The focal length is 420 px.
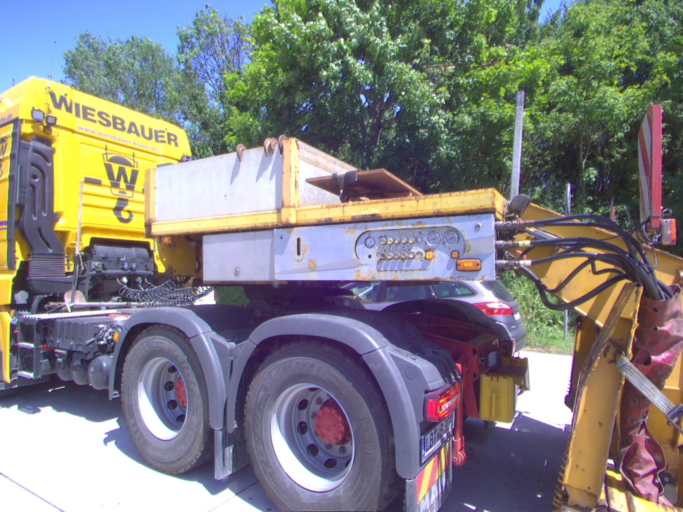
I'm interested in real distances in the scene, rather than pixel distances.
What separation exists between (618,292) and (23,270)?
570cm

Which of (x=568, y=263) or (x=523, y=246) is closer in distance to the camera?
(x=568, y=263)

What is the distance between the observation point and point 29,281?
15.0 feet

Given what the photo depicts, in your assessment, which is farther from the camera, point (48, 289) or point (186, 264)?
point (48, 289)

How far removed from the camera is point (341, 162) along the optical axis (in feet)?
8.80

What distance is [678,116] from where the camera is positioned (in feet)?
5.30

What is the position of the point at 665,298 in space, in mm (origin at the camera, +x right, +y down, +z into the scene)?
(1318, 167, 1729)

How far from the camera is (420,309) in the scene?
3.91 m

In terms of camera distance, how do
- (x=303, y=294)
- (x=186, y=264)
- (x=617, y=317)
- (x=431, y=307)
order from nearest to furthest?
1. (x=617, y=317)
2. (x=303, y=294)
3. (x=186, y=264)
4. (x=431, y=307)

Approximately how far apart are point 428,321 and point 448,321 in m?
0.18

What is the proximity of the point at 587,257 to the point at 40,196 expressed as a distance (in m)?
5.26

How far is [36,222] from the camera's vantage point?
457 cm

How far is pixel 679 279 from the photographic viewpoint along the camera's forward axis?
2.02 metres

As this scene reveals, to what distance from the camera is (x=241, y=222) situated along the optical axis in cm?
257

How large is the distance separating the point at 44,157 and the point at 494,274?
5.00 meters

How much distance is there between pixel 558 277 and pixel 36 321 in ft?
15.1

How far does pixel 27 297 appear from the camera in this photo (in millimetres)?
4704

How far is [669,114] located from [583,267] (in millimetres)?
804

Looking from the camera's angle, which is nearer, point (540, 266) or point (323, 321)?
point (540, 266)

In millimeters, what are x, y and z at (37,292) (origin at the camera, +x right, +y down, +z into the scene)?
(-3395, 395, 4601)

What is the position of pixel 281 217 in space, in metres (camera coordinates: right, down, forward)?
(-0.36, -0.22, 2.53)

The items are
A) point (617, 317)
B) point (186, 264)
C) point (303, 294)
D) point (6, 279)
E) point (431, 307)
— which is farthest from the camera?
point (6, 279)

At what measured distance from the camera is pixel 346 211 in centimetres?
223
